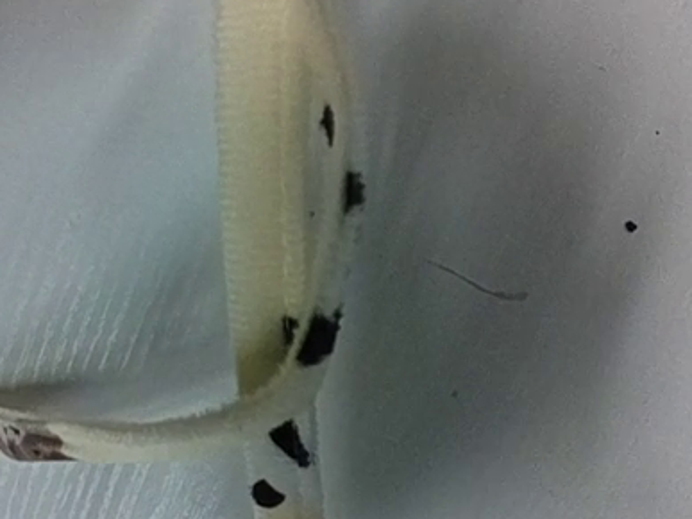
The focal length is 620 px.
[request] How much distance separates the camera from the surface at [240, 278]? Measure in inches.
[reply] 4.2 in
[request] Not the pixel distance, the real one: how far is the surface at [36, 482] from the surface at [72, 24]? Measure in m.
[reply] 0.096 m
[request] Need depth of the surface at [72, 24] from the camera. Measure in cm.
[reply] 11.5 cm
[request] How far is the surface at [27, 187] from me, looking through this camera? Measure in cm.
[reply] 11.3 cm
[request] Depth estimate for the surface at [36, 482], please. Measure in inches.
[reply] 4.3 in
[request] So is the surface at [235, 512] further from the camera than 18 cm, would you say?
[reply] No
